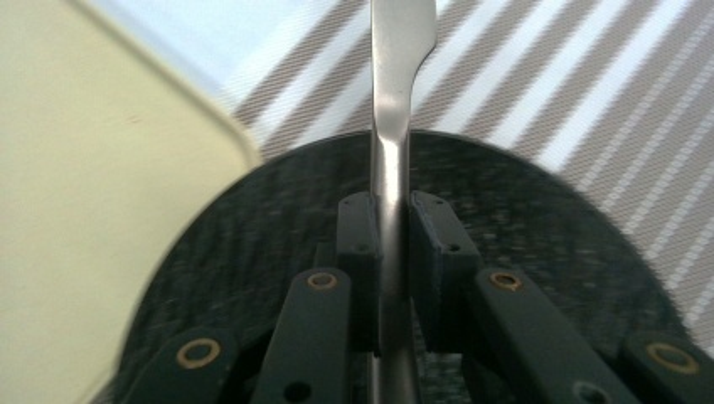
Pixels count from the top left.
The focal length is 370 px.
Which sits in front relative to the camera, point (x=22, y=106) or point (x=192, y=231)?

Point (x=192, y=231)

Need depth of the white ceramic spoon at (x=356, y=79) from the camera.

Not found

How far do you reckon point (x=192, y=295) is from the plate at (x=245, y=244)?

0.028 metres

